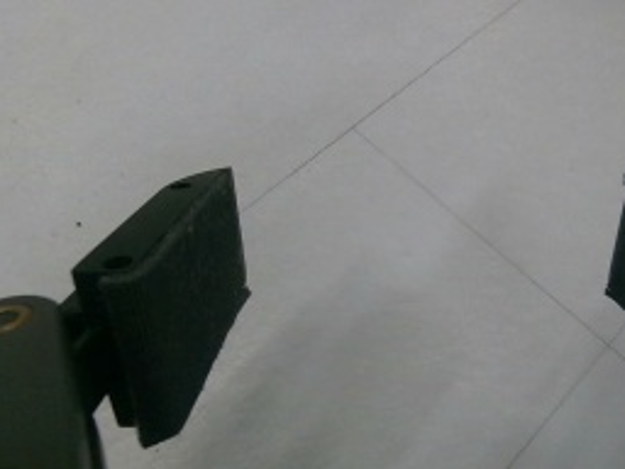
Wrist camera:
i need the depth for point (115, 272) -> approximately 75 mm
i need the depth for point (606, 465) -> approximately 105 mm
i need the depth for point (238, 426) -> approximately 118 mm
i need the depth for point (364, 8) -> approximately 177 mm
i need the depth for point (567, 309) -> approximately 122 mm
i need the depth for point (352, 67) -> approximately 165 mm
